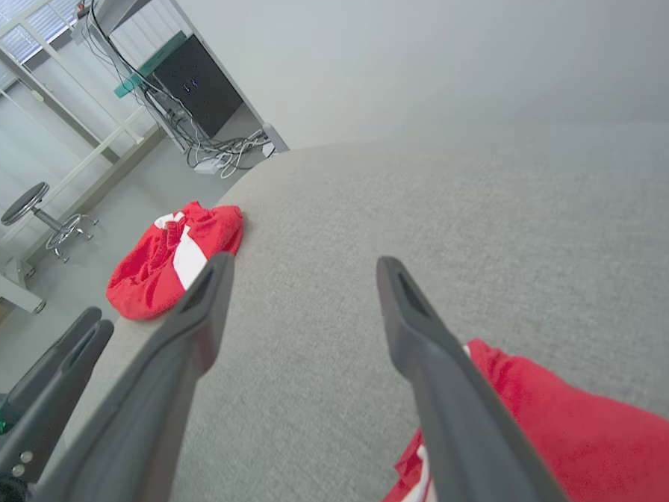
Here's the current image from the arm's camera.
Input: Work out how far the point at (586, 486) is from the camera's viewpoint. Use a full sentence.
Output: Seen from the camera, the point at (586, 486) lies at a depth of 133 mm.
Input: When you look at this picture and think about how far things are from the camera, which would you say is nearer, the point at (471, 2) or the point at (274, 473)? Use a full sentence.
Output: From the camera's viewpoint, the closer of the point at (471, 2) and the point at (274, 473) is the point at (274, 473).
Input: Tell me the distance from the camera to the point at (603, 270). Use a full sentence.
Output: The distance from the camera to the point at (603, 270) comes out to 209 mm.
